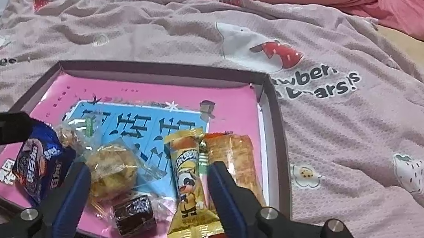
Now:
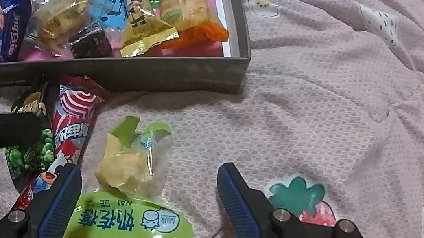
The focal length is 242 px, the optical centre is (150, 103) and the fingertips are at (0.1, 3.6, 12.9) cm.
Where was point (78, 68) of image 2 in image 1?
out of view
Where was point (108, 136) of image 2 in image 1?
out of view
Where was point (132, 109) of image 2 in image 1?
out of view
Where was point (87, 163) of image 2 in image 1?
out of view
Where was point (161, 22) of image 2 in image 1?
[211, 215]
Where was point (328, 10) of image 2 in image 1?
[365, 170]
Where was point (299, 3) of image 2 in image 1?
[341, 168]
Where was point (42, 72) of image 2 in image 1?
[85, 237]
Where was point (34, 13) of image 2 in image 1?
[78, 157]
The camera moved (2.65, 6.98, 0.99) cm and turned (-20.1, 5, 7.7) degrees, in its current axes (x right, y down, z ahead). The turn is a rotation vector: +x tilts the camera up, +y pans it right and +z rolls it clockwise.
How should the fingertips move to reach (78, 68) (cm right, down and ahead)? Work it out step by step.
Match in image 1: out of view, so can't triangulate
Depth by eye ≈ 15.5 cm
Right of the camera ≈ -4.8 cm
Down from the camera ≈ -2.4 cm
Offset = (right, down, depth) − fingertips = (-4.8, -2.4, 15.5) − (0.1, 3.6, 12.9) = (-4.9, -6.0, 2.6) cm
Between the fingers? no
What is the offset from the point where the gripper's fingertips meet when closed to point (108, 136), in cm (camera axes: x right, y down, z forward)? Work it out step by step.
Match in image 1: out of view, so can't triangulate
Depth by eye ≈ 13.8 cm
Right of the camera = (x − centre x) × depth / focal length = (108 − 150) × 13.8 / 242 = -2.4 cm
Down from the camera = (y − centre y) × depth / focal length = (136 − 103) × 13.8 / 242 = 1.9 cm
Offset = (right, down, depth) − fingertips = (-2.4, 1.9, 13.8) − (0.1, 3.6, 12.9) = (-2.5, -1.7, 0.9) cm
Between the fingers? maybe
